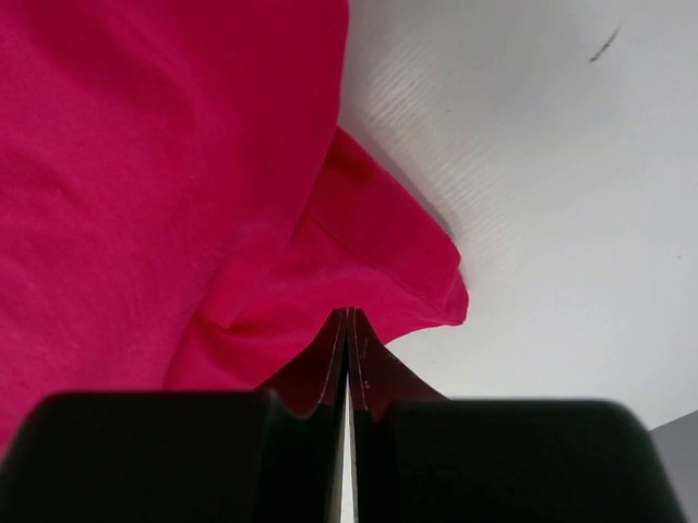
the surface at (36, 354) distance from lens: 24 centimeters
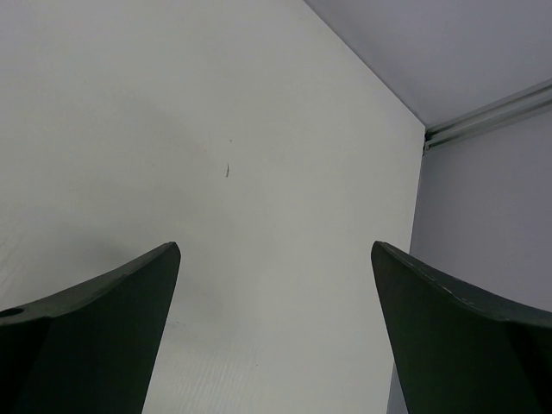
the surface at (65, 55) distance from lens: 26 centimeters
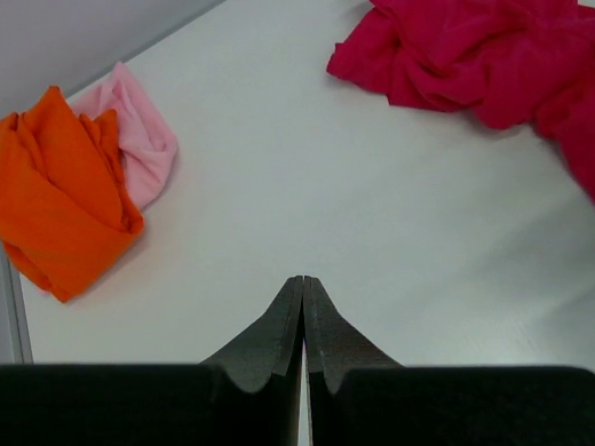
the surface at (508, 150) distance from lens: 41 centimeters
